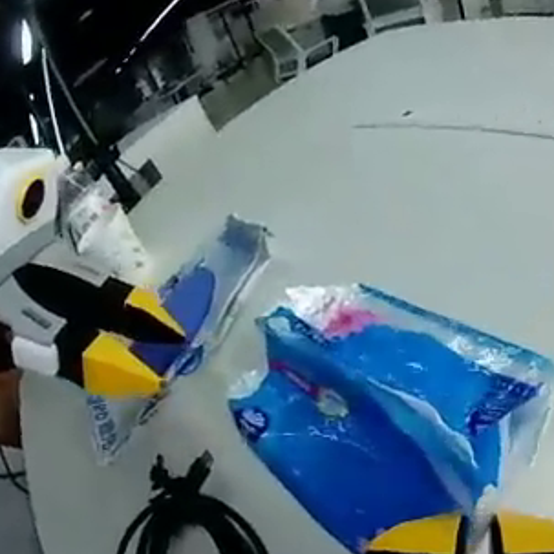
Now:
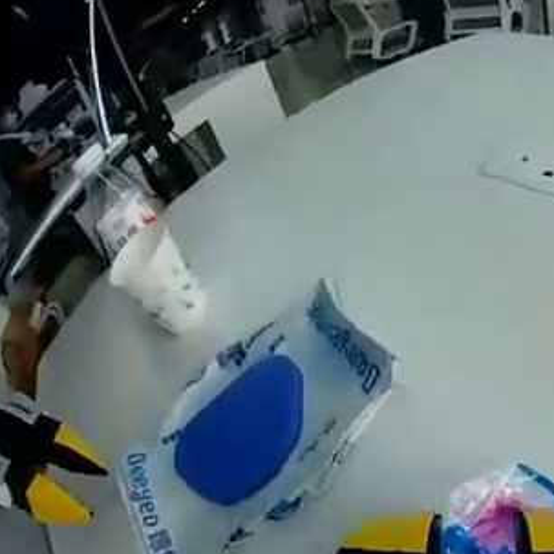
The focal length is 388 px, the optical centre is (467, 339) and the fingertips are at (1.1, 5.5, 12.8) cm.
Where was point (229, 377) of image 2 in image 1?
[165, 297]
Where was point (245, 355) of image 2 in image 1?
[178, 280]
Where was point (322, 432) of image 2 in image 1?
[222, 303]
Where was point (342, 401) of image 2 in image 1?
[237, 278]
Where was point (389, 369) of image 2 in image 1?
[263, 240]
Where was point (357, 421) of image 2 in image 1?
[241, 282]
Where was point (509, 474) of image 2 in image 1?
[348, 290]
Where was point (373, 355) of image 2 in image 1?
[253, 235]
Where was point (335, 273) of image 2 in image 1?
[244, 213]
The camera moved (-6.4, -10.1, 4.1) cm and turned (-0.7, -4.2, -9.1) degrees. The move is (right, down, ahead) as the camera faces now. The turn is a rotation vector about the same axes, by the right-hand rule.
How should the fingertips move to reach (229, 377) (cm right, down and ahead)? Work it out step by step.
Match in image 1: (165, 297)
Lens distortion: too large to triangulate
Depth ~ 22.5 cm
Right of the camera ~ -16.1 cm
Down from the camera ~ 2.6 cm
Offset = (right, down, depth) - fingertips = (-16.1, 2.6, 22.5) - (1.1, 5.5, 12.8) = (-17.2, -2.9, 9.7) cm
If I closed now, would that point be between the fingertips? no
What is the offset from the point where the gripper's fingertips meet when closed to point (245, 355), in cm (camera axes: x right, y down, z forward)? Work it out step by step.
Match in image 1: (178, 280)
Lens distortion: too large to triangulate
Depth ~ 23.2 cm
Right of the camera ~ -15.1 cm
Down from the camera ~ 1.1 cm
Offset = (right, down, depth) - fingertips = (-15.1, 1.1, 23.2) - (1.1, 5.5, 12.8) = (-16.2, -4.4, 10.4) cm
If I closed now, would that point be between the fingertips? no
